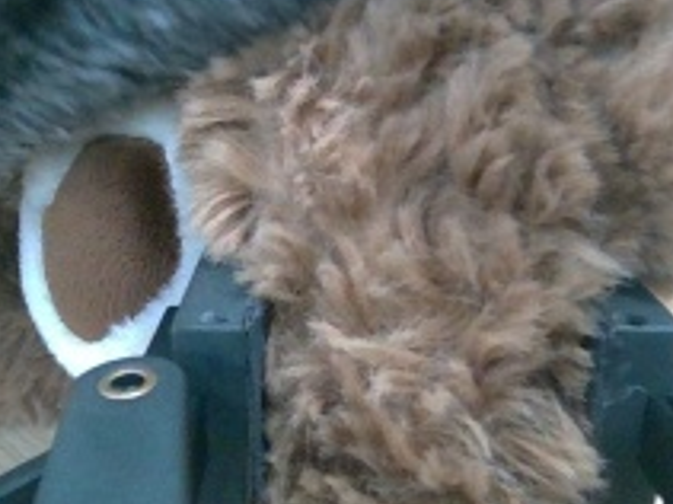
Query: Would you say the point at [387, 103] lies more than 3 centimetres from where the camera is? True or false?
Result: True
Query: Quick one: depth of the point at [362, 435]? No need to be exact. Say it as you would aloud.
Result: Seven centimetres
Query: Identify whichever of the point at [320, 244] and the point at [135, 218] lies farther from the camera.
Result: The point at [135, 218]
Query: Tell me how far into the scene the point at [658, 52] sits, measured from the camera. No need to be exact. Say it as you would aloud.
Result: Seven centimetres
